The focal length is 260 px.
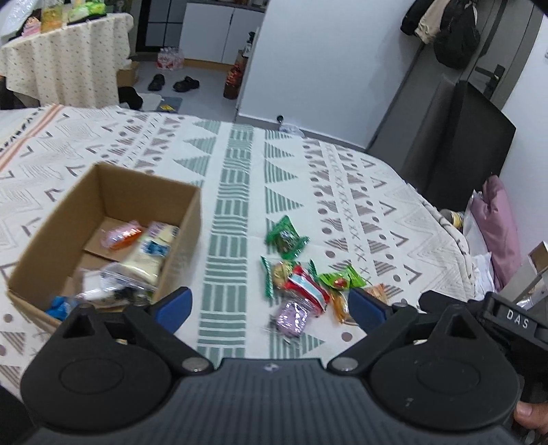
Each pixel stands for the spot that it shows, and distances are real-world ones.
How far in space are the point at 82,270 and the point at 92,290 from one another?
3.7cm

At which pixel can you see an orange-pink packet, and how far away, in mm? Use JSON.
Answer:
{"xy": [122, 236], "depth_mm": 288}

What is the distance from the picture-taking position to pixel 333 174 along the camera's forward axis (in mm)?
549

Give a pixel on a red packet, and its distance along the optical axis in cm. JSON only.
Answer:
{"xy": [305, 286], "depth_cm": 30.8}

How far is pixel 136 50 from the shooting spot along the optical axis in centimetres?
231.0

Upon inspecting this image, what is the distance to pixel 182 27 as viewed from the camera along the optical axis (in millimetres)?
1844

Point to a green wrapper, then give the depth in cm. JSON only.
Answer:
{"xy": [286, 237], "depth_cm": 36.5}

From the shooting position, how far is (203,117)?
1.508m

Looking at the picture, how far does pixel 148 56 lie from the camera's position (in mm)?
2195

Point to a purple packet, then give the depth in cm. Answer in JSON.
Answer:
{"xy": [291, 317], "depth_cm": 28.8}

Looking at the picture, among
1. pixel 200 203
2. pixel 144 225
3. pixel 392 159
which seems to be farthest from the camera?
pixel 392 159

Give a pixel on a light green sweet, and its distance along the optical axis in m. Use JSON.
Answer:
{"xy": [337, 279], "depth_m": 0.346}

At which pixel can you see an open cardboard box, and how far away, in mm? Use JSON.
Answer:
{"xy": [185, 233], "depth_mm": 244}

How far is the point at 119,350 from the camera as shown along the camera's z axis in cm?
5.7

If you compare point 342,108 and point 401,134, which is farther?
point 342,108

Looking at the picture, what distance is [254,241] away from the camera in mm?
379

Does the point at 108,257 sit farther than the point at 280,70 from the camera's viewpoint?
No

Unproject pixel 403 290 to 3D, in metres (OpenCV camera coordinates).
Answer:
(0.226, 0.105, 0.380)

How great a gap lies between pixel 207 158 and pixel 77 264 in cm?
32.3

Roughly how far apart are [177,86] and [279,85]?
848 mm

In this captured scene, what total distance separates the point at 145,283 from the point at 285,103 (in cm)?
148.6

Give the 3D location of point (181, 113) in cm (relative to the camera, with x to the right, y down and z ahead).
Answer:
(-58.0, -75.3, 147.7)

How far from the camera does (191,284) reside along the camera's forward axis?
30.6 centimetres
